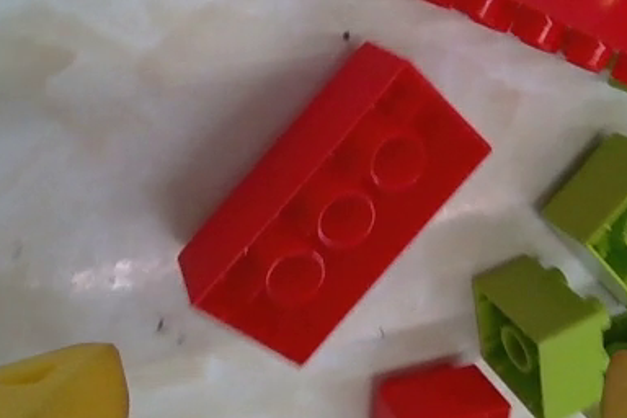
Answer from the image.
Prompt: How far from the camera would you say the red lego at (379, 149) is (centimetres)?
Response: 13.1 cm

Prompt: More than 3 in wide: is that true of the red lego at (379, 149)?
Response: no

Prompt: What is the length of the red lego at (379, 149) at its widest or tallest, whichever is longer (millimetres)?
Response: 63 mm

